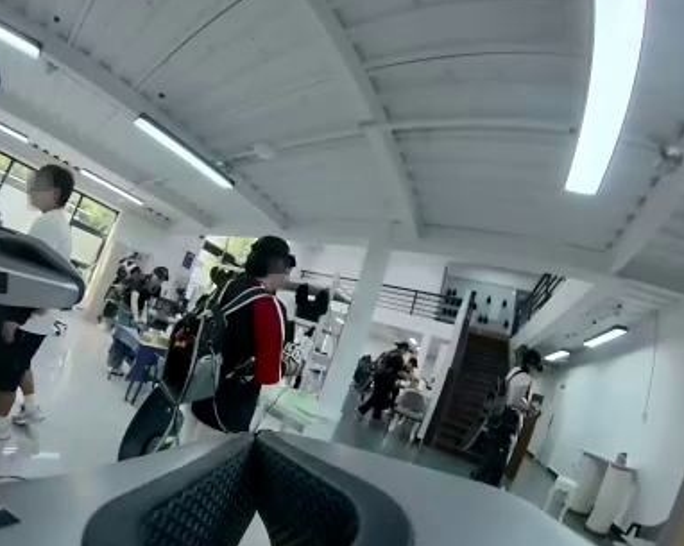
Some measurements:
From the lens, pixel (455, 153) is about 2.00m away.
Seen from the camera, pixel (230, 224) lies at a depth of 4.21m.
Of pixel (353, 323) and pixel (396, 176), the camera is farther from pixel (353, 323).
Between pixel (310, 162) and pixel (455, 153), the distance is 1.26m.
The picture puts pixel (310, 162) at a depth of 2.52m.
